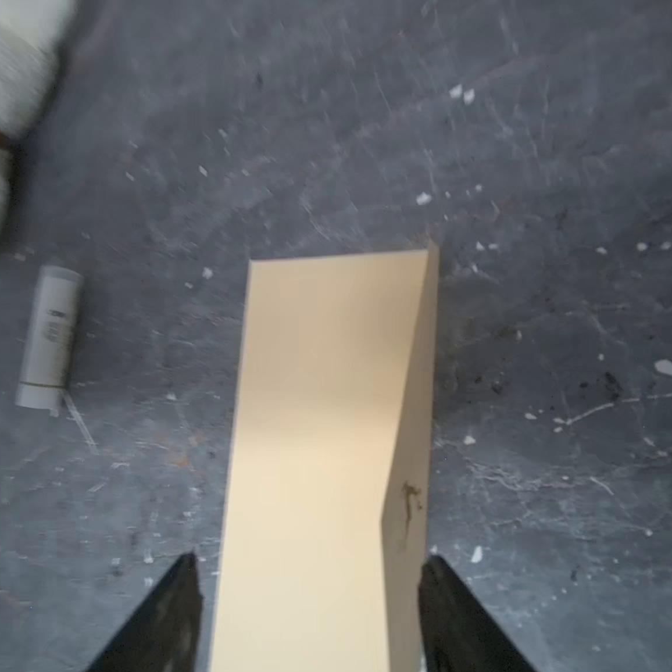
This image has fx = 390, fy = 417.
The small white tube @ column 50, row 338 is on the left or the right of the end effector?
The side of the gripper that the small white tube @ column 50, row 338 is on is the left.
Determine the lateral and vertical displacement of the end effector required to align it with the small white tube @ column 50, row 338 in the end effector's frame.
In gripper coordinates, pointing the fingers straight at the small white tube @ column 50, row 338 calls for a shift of 18.6 centimetres left and 3.3 centimetres down.
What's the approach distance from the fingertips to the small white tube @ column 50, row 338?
For the fingertips to be even with the small white tube @ column 50, row 338, the arm must advance 19.7 centimetres.
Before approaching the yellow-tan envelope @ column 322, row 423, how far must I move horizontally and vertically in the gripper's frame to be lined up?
To center the yellow-tan envelope @ column 322, row 423 on the tool axis, the gripper moves 0.8 centimetres right and 3.8 centimetres down.
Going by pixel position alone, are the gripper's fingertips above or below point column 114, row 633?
The gripper's fingertips appear above point column 114, row 633 in the photo.
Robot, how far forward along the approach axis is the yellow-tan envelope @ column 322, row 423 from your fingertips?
Along the tool axis, the yellow-tan envelope @ column 322, row 423 sits beyond the tool tip by 10.5 centimetres.
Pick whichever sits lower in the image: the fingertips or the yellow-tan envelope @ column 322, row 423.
The fingertips are lower in the image.
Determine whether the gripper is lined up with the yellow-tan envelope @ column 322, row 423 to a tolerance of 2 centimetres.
nope
